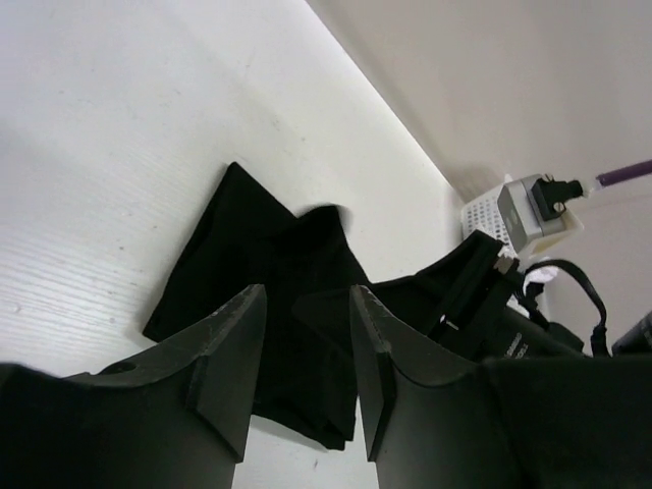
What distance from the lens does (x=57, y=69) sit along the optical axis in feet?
0.795

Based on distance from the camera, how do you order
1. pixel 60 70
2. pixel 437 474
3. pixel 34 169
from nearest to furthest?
pixel 437 474
pixel 34 169
pixel 60 70

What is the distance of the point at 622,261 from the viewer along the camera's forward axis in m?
0.790

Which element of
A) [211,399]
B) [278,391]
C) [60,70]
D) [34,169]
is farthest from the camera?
[278,391]

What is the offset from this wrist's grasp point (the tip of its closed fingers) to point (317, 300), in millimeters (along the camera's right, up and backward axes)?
(4, -14, -98)

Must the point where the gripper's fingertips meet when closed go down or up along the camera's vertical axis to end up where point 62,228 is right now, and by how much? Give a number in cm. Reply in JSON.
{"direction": "up", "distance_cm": 2.9}

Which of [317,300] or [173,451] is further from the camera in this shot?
[317,300]

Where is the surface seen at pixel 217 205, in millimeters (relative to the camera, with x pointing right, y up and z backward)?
(-79, 35, -311)

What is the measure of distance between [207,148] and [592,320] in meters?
0.820

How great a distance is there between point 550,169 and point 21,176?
32.76 inches

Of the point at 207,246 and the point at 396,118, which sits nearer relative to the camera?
the point at 207,246

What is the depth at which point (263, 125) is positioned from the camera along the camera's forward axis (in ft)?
1.260

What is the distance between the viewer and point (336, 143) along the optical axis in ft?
1.595

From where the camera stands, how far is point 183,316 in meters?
0.269

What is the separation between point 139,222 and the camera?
0.872ft

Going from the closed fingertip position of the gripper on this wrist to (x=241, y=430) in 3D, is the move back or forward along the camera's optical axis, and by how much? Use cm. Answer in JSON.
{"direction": "back", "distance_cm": 3.5}

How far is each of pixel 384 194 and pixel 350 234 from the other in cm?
12.2

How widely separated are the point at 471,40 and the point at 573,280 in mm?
565

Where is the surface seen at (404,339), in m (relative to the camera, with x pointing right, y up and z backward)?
(0.020, -0.020, -0.090)

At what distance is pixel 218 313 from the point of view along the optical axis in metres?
0.111

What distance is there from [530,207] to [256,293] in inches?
7.07

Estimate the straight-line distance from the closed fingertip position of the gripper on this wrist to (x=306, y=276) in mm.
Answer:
225

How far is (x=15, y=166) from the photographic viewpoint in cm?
21.6

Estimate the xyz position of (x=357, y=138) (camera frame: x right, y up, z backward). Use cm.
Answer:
(5.2, 15.0, -53.0)

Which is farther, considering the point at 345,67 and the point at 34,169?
the point at 345,67

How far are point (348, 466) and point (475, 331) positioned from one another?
0.844 feet

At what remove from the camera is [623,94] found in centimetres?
59.3
